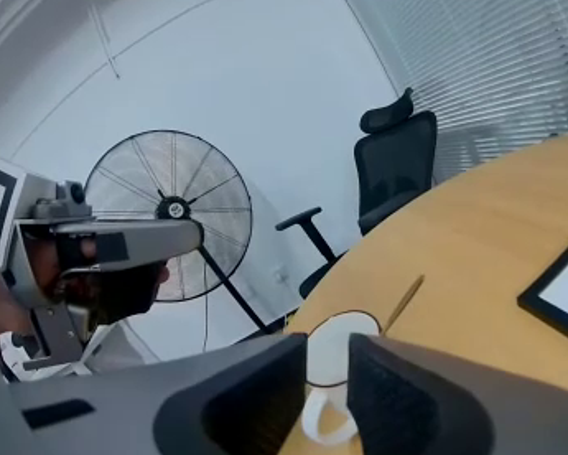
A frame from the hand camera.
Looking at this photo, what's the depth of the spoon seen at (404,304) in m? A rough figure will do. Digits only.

0.30

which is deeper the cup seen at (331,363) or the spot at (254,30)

spot at (254,30)

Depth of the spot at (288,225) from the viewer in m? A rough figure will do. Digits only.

1.11

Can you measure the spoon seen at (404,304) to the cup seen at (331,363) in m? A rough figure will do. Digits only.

0.17

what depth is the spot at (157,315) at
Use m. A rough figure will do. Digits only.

1.61

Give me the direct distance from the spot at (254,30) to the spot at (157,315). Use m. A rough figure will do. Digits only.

1.88

